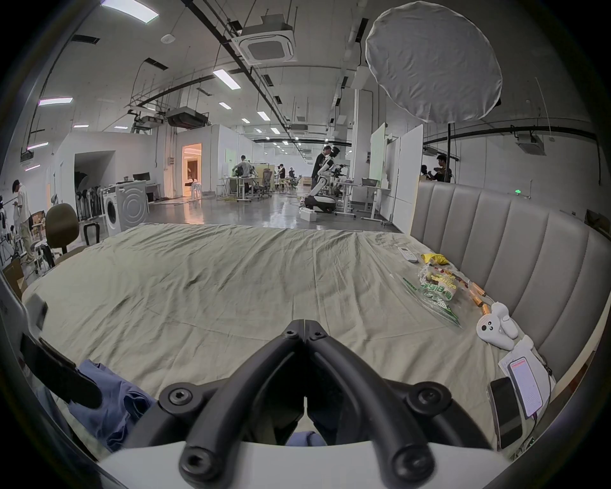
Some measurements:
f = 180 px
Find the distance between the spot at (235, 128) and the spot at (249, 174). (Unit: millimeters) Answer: Straight line: 2929 mm.
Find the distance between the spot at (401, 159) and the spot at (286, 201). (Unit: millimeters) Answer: Straight line: 3529 mm.
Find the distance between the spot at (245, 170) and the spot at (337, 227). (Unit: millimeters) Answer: Straight line: 4367 mm.
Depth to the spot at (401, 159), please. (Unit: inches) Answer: Maybe 109.8 in.
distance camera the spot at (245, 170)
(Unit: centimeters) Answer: Looks like 566.8 cm.
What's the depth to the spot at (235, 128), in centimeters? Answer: Approximately 643.2 cm.
